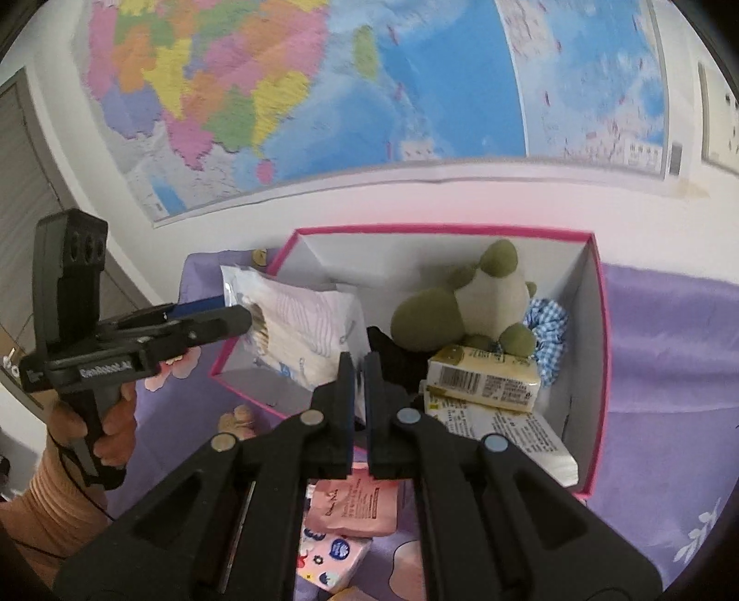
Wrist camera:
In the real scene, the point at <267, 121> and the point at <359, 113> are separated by 10.6 centimetres, point to point.
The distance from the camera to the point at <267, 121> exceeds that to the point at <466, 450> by 18.3 centimetres.
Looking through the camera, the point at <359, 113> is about 20.8 centimetres away.
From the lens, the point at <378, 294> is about 32.2 centimetres away.
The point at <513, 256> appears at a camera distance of 19.0 centimetres.
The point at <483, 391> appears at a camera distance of 15.2 centimetres.
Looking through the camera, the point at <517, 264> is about 19.3 centimetres away.
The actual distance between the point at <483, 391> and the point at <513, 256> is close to 10.2 centimetres.
